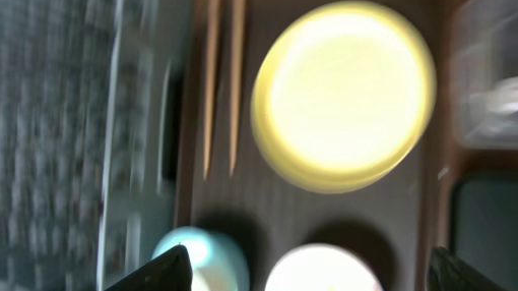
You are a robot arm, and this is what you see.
**Question:** Assuming x increases rightward, does the yellow plate @ 342,101 have a smaller x-coordinate than the image's centre pixel?
**Answer:** No

**Question:** Would the left arm have the shorter reach to the yellow plate @ 342,101, if arms stood at the photo's left and right edges?
**Answer:** No

